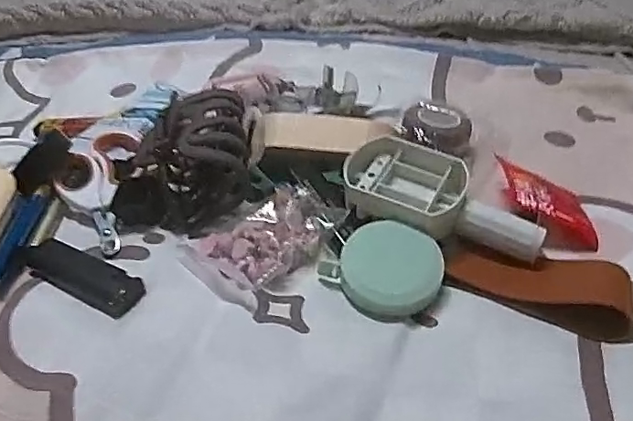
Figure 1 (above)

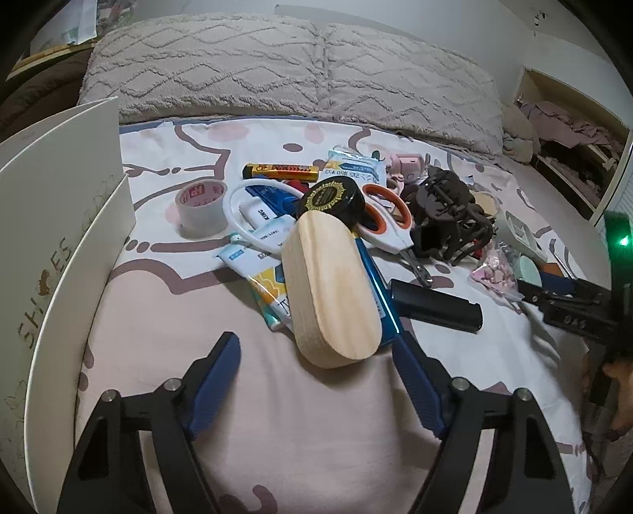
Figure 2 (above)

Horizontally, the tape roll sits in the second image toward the left.
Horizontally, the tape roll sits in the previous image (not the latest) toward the right.
